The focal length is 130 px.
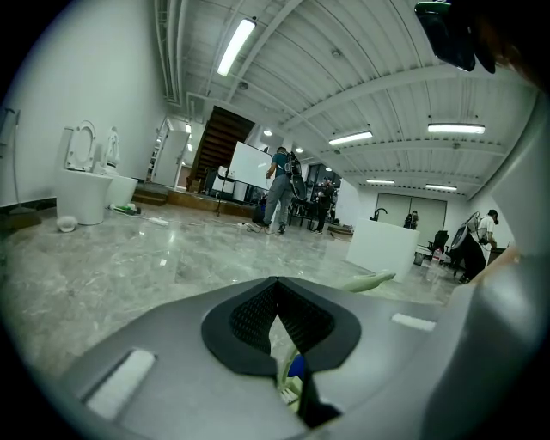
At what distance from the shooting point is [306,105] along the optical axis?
235.7 cm

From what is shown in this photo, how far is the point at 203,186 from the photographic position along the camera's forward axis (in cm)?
444.5

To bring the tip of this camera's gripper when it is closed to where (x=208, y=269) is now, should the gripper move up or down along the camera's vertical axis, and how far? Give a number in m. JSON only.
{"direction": "down", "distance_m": 0.257}

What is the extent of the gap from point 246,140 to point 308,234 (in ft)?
11.577

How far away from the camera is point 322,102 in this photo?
2094mm

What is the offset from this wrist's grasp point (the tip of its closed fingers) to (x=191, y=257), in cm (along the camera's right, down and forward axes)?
(-56.6, 21.6, 61.2)

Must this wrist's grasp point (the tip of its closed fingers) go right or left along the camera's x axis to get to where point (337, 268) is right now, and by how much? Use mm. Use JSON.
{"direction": "right", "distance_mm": 578}

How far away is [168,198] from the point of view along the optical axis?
7.368ft

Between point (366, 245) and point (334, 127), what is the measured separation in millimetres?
3106

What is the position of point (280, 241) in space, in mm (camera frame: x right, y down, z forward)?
(40, 350, 1763)

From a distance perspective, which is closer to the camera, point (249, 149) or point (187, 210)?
point (187, 210)

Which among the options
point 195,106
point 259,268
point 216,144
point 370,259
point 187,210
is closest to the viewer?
point 259,268

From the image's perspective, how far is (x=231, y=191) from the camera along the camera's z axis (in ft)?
12.606

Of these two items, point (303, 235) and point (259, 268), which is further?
point (303, 235)

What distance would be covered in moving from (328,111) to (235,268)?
3.453 metres

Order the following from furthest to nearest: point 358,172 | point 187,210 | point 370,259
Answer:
point 358,172 > point 187,210 > point 370,259

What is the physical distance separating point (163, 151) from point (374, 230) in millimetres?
5679

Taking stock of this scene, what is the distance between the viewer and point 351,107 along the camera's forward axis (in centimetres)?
200.6

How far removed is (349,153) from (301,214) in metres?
2.515

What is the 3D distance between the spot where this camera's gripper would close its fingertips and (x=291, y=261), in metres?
1.074

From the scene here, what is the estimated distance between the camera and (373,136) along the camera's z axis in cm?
258.6

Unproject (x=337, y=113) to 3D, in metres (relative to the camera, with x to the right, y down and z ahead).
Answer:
(1.359, -2.332, 2.337)

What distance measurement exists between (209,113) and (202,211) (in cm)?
285.7

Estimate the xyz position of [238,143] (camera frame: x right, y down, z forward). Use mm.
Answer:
(-859, -1597, 2548)

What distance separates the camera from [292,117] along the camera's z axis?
9.502 ft

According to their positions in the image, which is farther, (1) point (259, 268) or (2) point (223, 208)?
(2) point (223, 208)

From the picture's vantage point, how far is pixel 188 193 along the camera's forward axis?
8.407ft
